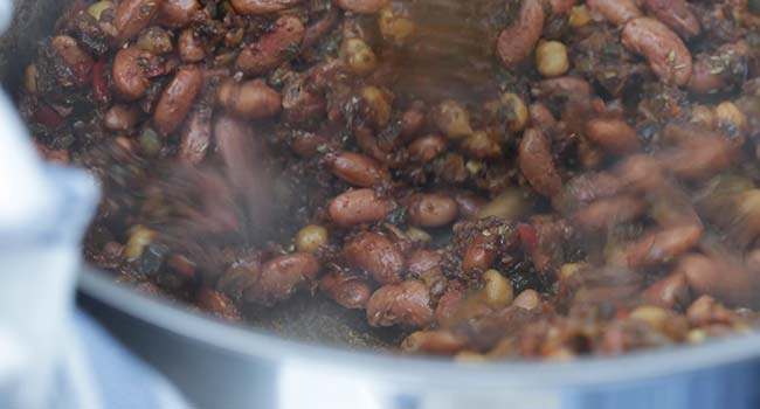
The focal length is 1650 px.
Query: How far does the brown bean at <719, 278> lie from the point of view of this shot? Give it in mm. Tell me briefly.
Result: I'd say 368 millimetres.
Query: Depth of the spot at pixel <104, 30> from the viewer? Give it in mm. Tell me briefly.
Result: Its depth is about 405 millimetres.
Query: How far does the camera sit from the kidney bean at <282, 278>? Give it in mm. Tell me briefly.
Result: The kidney bean at <282, 278> sits about 395 millimetres away.
Query: Estimate depth: the spot at pixel <683, 264>. Give it in mm. Tell me briefly.
Result: Roughly 369 millimetres.
Query: Find the real distance, not the image one, between the brown bean at <719, 278> and the kidney bean at <282, 278>. Give it in mm. Tell me briefly.
Result: Looks like 103 millimetres.
Query: How far away from the viewer does the spot at pixel <64, 32> sit? Give it in mm. Tell me briefly.
Result: Roughly 405 millimetres from the viewpoint.
Query: Work out how far the spot at pixel <218, 126> is from the camera's viewpoint. Give it in mm. Tell me briefly.
Result: It's 406 millimetres away.
